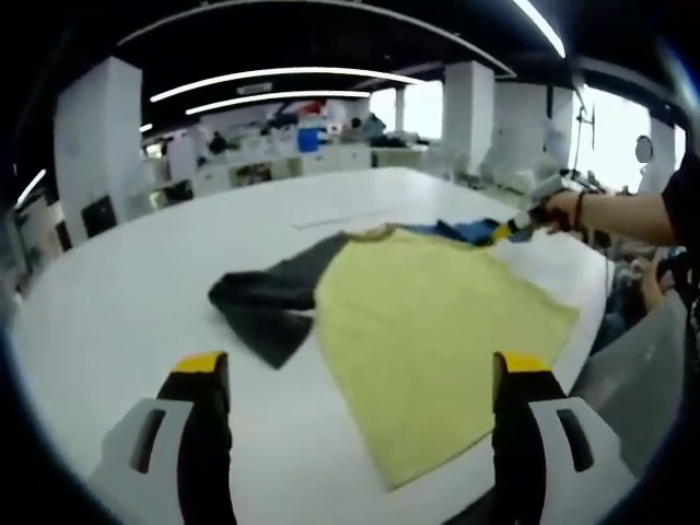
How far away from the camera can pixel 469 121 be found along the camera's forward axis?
3.35 metres

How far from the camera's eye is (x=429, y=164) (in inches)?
96.43

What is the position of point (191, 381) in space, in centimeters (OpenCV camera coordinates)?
(-6.6, 4.9, 6.4)

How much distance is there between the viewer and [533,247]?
441 millimetres

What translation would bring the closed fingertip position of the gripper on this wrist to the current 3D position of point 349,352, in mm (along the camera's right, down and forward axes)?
(-8, 53, 112)

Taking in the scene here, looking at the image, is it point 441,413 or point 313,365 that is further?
point 313,365

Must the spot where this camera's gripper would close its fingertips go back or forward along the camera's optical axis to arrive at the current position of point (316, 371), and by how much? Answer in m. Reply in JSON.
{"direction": "forward", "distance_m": 0.091}

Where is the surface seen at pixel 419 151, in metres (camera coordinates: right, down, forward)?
(0.754, -1.313, 2.627)

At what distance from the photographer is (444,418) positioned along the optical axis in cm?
16.4

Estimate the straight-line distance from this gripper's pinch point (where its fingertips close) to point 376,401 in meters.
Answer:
0.10

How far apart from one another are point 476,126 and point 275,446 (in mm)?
4656

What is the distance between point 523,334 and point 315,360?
0.26 metres

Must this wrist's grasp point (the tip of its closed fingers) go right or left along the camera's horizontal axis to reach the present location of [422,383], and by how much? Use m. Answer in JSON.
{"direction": "right", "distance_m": 0.066}

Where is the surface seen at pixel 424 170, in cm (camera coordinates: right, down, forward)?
(75.4, -99.0, 245.8)

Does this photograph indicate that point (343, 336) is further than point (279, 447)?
Yes

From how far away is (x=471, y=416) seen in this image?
0.16 m

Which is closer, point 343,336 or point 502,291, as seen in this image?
point 343,336

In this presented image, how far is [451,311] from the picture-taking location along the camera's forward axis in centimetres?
28.6

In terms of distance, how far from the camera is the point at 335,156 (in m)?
2.29

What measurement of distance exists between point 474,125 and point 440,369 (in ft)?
14.64

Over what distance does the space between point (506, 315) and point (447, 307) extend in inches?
3.55

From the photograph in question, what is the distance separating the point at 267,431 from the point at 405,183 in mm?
914

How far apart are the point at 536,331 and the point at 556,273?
0.21 meters

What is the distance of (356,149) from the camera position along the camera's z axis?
7.745ft

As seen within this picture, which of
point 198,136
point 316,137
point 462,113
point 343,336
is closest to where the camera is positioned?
point 343,336

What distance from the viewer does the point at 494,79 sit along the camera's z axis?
10.445 ft

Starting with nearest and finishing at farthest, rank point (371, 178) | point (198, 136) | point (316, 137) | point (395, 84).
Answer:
point (371, 178), point (316, 137), point (198, 136), point (395, 84)
